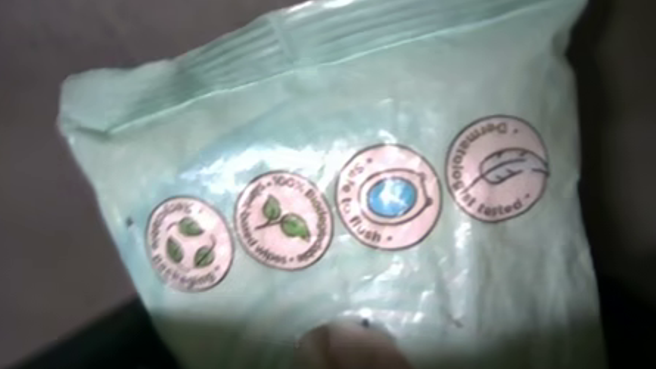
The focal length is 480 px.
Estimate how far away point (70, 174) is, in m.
0.085
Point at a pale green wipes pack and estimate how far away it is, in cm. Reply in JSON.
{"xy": [326, 161], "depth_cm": 6.5}
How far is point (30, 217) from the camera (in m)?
0.088
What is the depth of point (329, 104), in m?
0.067
